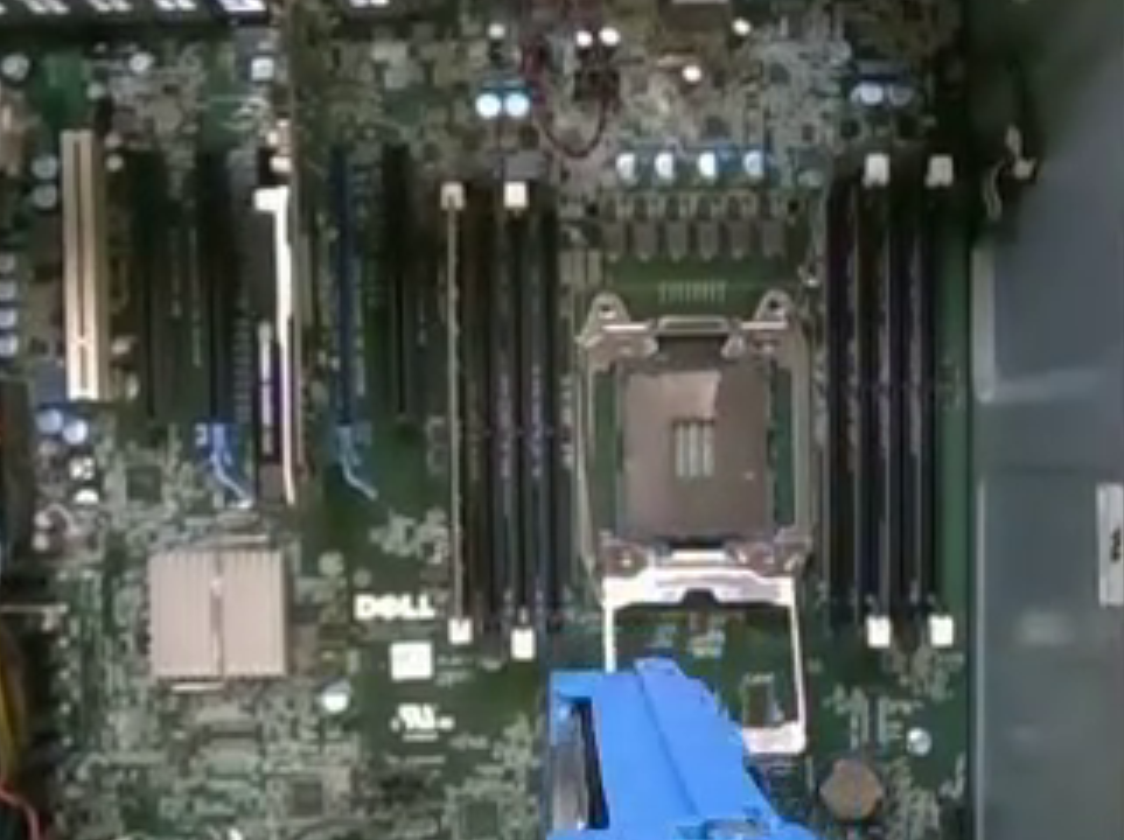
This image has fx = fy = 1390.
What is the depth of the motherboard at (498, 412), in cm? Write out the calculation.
True size ~ 31.2 cm
Edges: (34, 418), (965, 406)
Size in the image = sqrt((965 - 34)**2 + (418 - 406)**2) = 931 px
Depth = focal length * true size / size in the image = 1390 * 31.2 / 931 = 46.6 cm
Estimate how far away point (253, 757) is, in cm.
47.6
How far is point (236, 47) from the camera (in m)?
0.46
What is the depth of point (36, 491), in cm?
46.8
